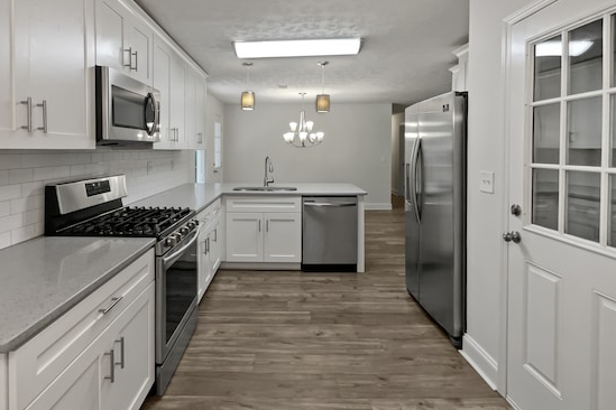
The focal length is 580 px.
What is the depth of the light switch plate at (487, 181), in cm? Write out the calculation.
Edges: (487, 171), (486, 193)
True size ≈ 12.5 cm
Size in the image = √((487 − 486)² + (193 − 171)²) = 22 px
Distance = focal length × true size / size in the image = 580 × 12.5 / 22 = 329.5 cm
